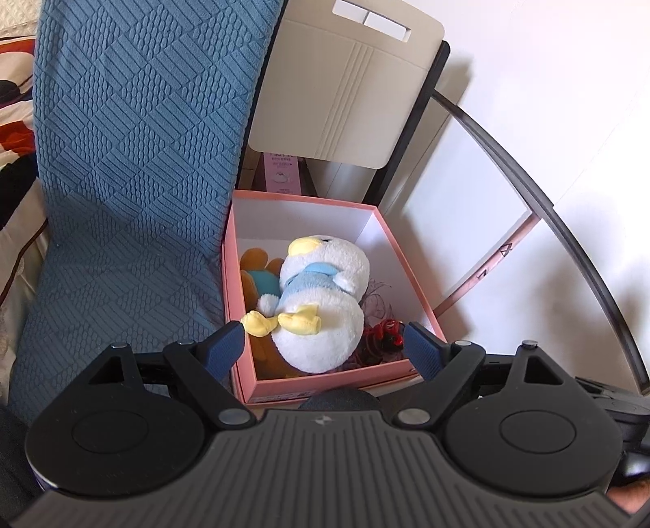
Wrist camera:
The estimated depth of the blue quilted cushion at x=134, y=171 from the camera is 15 inches.
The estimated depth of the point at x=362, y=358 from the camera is 18 inches.
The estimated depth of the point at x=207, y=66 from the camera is 12 inches.
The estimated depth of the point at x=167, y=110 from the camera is 13 inches.
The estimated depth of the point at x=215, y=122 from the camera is 15 inches.
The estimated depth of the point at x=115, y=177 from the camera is 15 inches.
